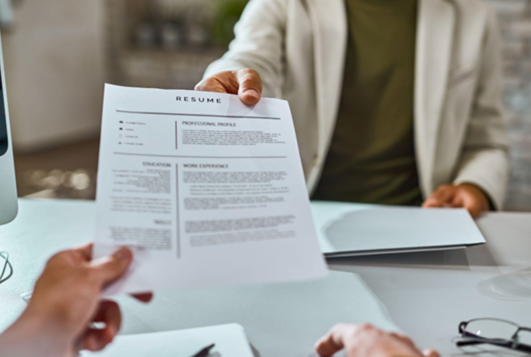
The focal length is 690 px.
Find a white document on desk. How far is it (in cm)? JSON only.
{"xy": [203, 190], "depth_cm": 66.9}
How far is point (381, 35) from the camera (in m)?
1.289
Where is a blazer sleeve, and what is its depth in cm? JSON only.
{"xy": [488, 125], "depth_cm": 128.0}
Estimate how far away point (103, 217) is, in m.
0.635
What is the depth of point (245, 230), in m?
0.654
